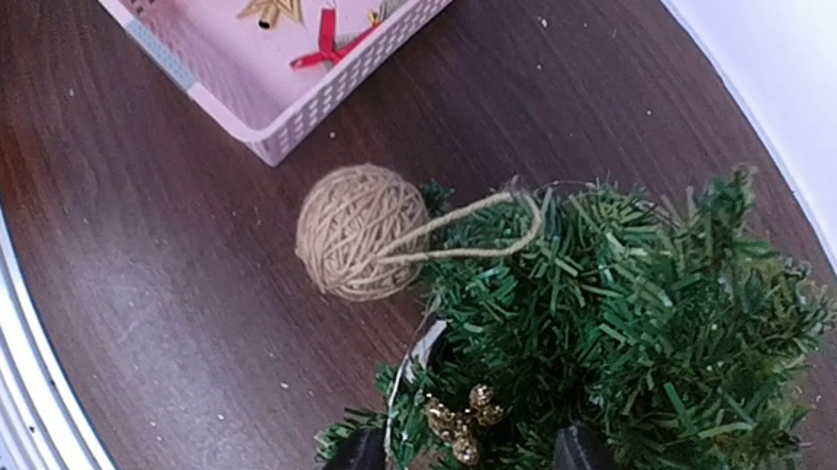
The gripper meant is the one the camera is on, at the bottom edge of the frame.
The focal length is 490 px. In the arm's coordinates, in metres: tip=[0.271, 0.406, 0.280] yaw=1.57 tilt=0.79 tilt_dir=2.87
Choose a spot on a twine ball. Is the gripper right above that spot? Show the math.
Twine ball: at (363, 208)
Going straight down, the gripper lands at: (418, 418)
Offset right in the picture ≈ -0.020 m
Offset up in the picture ≈ 0.076 m
Picture right, in the arm's axes = (cos(yaw), sin(yaw)) = (cos(1.57), sin(1.57)) = (0.001, 1.000)
Picture up, in the arm's axes = (-sin(yaw), cos(yaw)) = (-1.000, 0.001)
Move = offset right × picture right + offset up × picture up = -0.020 × (0.001, 1.000) + 0.076 × (-1.000, 0.001) = (-0.076, -0.020) m
Goal = tip + move = (0.271, 0.406) + (-0.076, -0.020) = (0.195, 0.386) m
Distance to move = √((-0.076)² + (-0.020)²) = 0.079 m
Lined up (within 0.02 m)? 0.079 ≥ 0.02, so no
